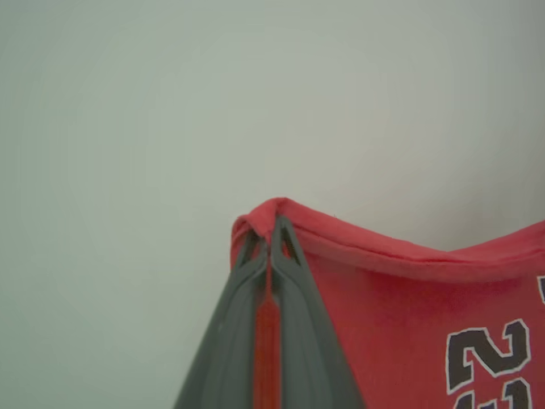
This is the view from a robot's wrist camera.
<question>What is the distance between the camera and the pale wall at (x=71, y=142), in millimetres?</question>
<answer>319</answer>
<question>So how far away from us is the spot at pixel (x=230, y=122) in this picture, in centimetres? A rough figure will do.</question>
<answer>38</answer>
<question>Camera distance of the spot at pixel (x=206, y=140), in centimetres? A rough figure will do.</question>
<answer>37</answer>
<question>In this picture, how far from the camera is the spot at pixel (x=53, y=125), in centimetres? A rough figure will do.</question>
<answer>31</answer>
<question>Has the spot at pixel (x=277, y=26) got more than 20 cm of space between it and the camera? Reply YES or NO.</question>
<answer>YES</answer>
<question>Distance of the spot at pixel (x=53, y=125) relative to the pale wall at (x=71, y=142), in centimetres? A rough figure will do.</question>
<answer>3</answer>
